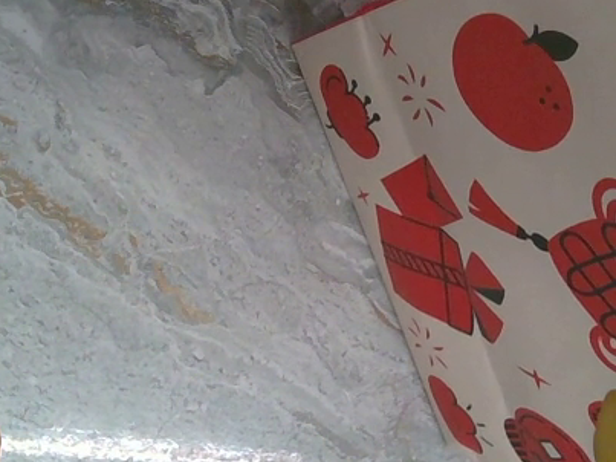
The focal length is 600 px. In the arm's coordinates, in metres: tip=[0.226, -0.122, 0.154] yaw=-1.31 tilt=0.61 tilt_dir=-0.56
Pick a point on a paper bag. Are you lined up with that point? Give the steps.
Paper bag: at (543, 118)
Where the gripper would land if lowered straight down: (114, 284)
Offset right in the picture ≈ 0.087 m
Offset up in the picture ≈ 0.053 m
Picture right, in the arm's axes = (cos(yaw), sin(yaw)) = (cos(-1.31), sin(-1.31)) = (0.258, -0.966)
Picture up, in the arm's axes = (-sin(yaw), cos(yaw)) = (0.966, 0.258)
Move = offset right · picture right + offset up · picture up = 0.087 · (0.258, -0.966) + 0.053 · (0.966, 0.258) = (0.074, -0.070) m
Target = tip + move = (0.226, -0.122) + (0.074, -0.070) = (0.300, -0.192) m
Distance to move = √(0.074² + (-0.070)²) = 0.102 m
Lined up (within 0.02 m)? 0.102 ≥ 0.02, so no
